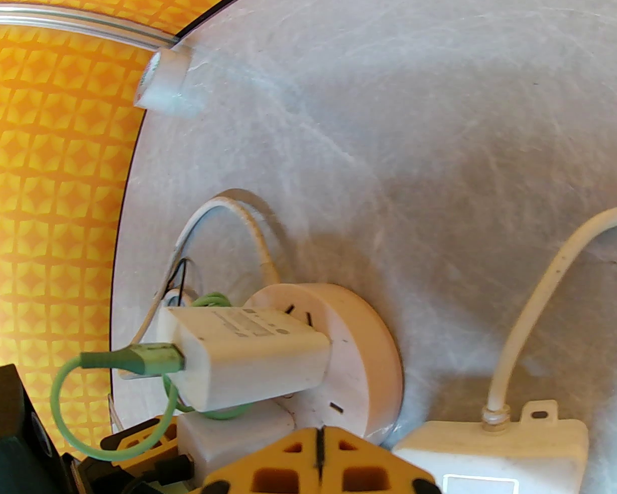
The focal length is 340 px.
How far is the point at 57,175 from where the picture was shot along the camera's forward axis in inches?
17.12

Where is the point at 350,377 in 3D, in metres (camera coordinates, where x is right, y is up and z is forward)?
(0.017, -0.053, 0.130)

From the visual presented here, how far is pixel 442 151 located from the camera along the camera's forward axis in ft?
0.47

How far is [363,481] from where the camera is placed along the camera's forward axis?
0.06 m

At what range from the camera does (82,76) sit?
41.1cm

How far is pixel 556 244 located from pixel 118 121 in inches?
24.77

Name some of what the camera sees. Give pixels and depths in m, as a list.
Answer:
- round white socket disc (359, 328): 0.138 m
- white charger plug (248, 354): 0.111 m

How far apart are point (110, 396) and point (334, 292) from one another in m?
0.65

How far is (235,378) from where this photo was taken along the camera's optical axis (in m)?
0.11

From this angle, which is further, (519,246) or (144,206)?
(144,206)

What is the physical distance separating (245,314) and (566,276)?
0.437ft

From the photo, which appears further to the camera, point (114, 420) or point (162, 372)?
point (114, 420)

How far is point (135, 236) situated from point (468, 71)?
436 millimetres

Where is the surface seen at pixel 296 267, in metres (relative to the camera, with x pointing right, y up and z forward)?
(-0.007, -0.012, 0.198)

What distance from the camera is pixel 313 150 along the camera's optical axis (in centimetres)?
19.9

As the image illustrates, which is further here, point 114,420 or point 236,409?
point 114,420

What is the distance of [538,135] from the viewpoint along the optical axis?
4.30 inches

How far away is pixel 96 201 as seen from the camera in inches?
19.72
